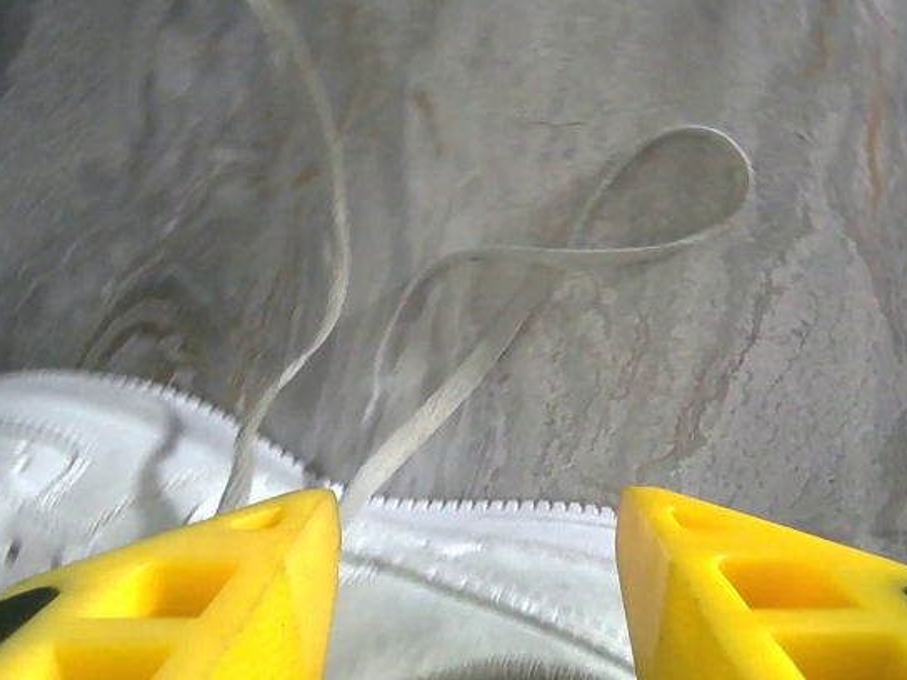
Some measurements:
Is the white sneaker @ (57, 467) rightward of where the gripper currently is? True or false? false
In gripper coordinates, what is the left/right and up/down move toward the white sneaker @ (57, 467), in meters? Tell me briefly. The gripper should go 0.111m left and 0.047m down.
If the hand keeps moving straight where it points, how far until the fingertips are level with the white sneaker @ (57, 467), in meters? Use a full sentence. Along the tool axis, the white sneaker @ (57, 467) sits beyond the tool tip by 0.064m.
